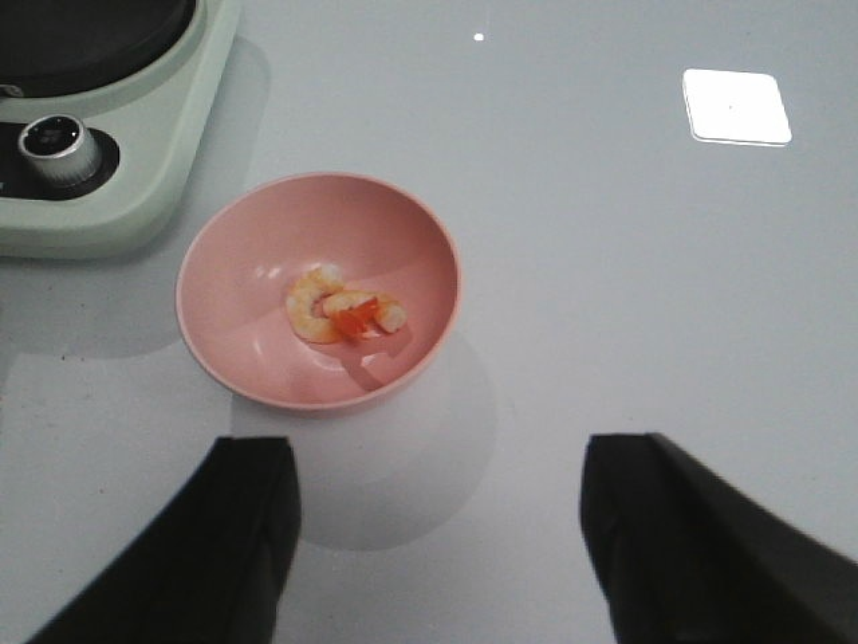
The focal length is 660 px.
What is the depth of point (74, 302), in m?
0.372
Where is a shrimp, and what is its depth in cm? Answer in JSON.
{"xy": [323, 281], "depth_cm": 35.8}
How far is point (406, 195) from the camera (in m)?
0.340
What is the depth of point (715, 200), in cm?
42.3
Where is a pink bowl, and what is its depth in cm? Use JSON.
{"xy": [292, 224], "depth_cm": 35.5}
